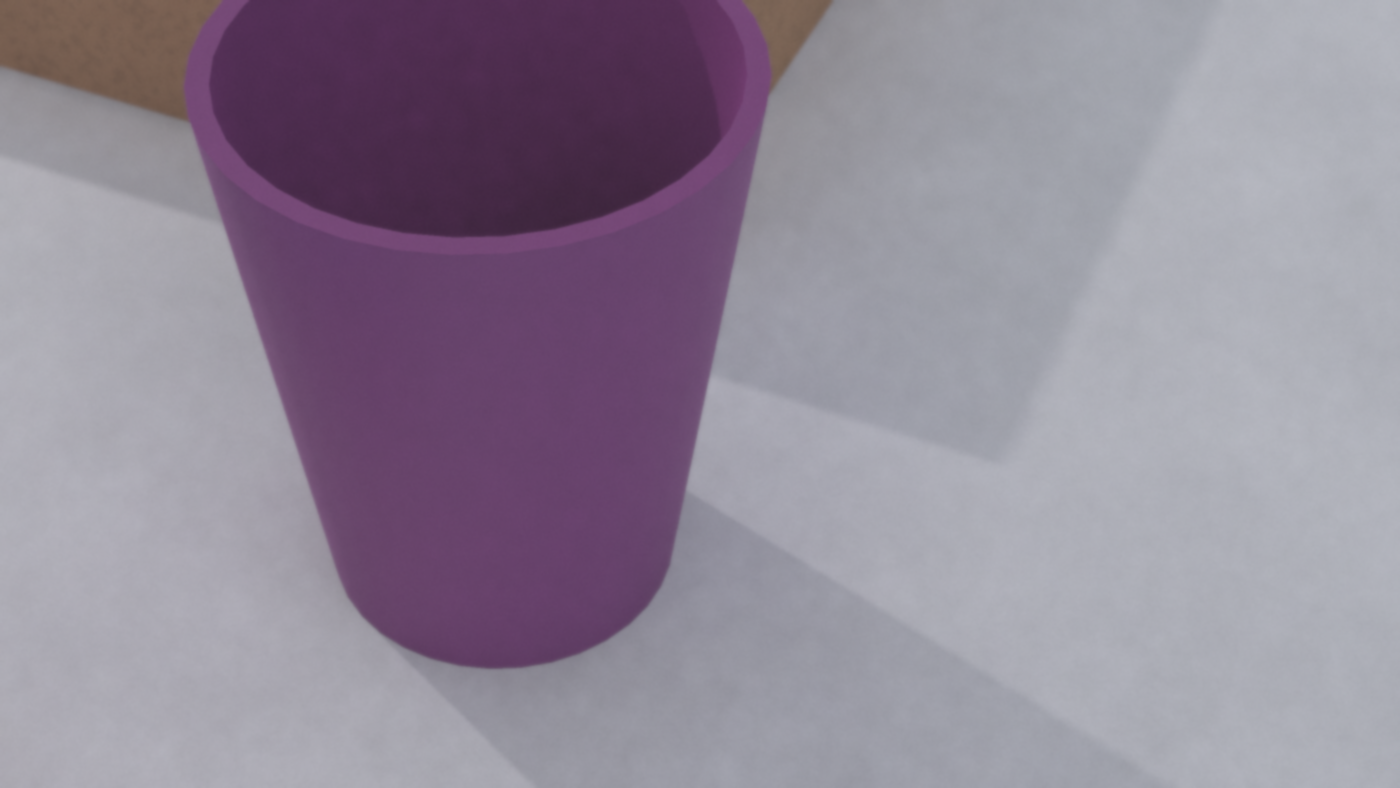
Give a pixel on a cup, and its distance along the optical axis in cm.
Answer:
(496,357), 27.3 cm

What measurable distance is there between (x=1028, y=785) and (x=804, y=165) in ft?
0.448

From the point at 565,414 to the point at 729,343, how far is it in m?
0.095

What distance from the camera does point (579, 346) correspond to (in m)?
0.275

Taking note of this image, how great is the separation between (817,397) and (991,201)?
59mm

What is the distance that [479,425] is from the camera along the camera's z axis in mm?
282

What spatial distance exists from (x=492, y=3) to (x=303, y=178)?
0.035 m

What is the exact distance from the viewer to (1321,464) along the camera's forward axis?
0.359 m

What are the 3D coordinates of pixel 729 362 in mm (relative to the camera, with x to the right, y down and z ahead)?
(5, -5, 372)

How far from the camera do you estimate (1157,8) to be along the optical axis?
0.447 metres

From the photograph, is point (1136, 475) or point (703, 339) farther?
point (1136, 475)

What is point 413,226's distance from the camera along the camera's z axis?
1.090ft

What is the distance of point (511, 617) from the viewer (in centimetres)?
31.6

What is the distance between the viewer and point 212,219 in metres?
0.395

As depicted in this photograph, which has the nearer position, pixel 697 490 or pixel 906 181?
pixel 697 490

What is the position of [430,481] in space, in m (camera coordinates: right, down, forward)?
(-0.034, 0.011, 0.292)

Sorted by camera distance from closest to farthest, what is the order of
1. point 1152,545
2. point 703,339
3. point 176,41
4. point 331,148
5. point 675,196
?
point 675,196, point 703,339, point 331,148, point 1152,545, point 176,41

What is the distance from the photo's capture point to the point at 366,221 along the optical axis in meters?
0.327
